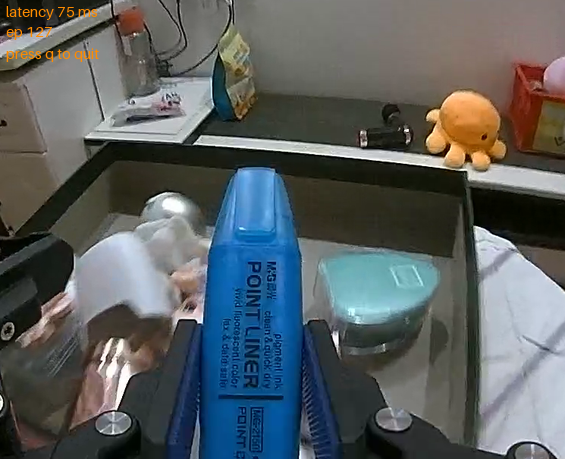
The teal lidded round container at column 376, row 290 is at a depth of 10 inches.
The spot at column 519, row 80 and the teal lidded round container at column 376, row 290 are 41 inches apart.
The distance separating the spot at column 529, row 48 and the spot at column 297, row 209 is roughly 42 inches.
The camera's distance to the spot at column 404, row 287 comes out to 10 inches.
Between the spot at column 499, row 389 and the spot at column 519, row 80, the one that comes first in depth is the spot at column 499, row 389.
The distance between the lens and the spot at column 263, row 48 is 50 inches.
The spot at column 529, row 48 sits 42 inches from the camera.
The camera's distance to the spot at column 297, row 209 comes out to 13 inches.
